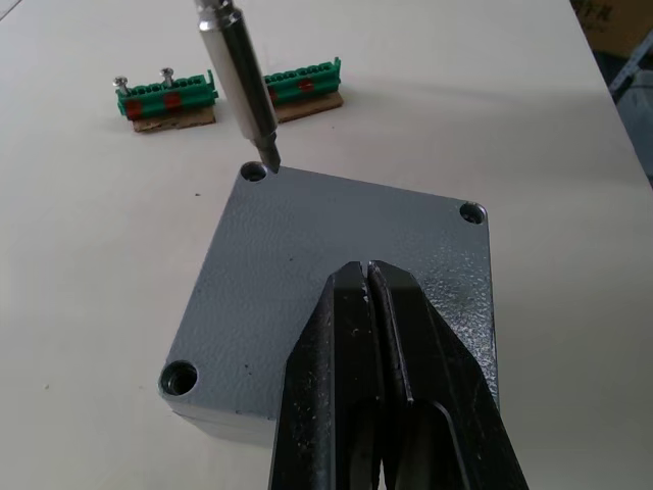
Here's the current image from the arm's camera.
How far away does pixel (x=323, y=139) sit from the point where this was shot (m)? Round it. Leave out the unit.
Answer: 0.21
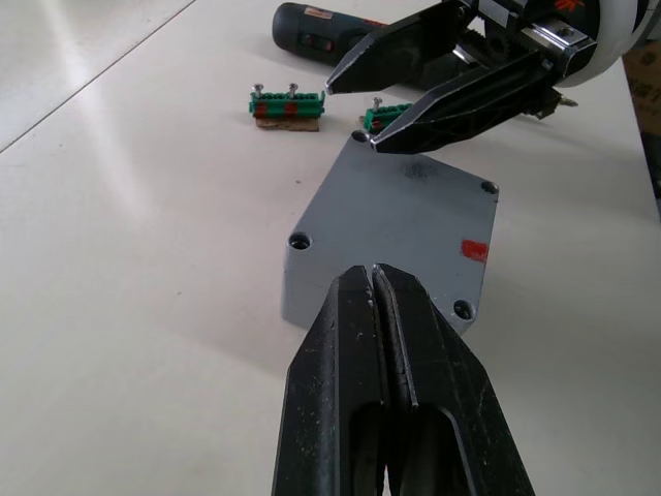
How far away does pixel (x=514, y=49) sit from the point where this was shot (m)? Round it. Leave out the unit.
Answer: 0.17
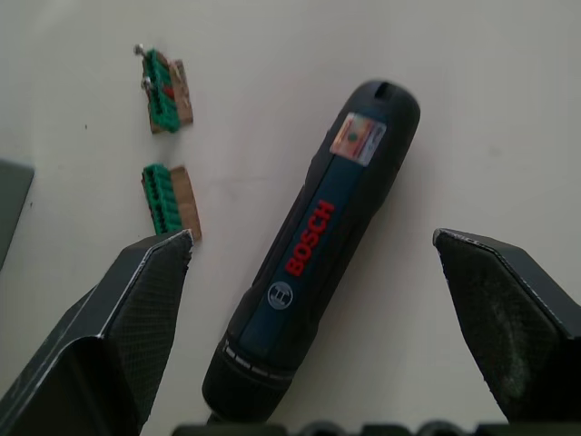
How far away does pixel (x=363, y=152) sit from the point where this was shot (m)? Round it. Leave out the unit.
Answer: 0.15
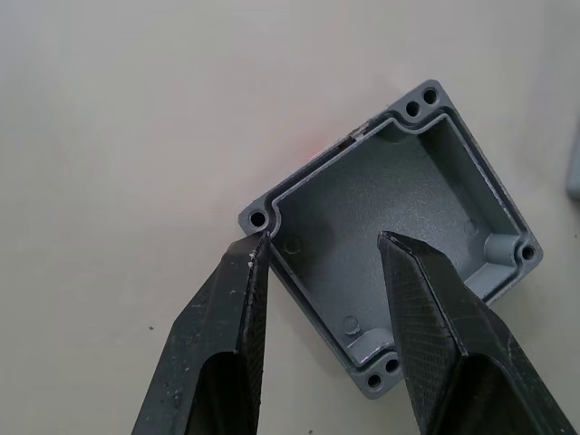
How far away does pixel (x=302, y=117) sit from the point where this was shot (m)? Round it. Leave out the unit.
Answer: 0.12
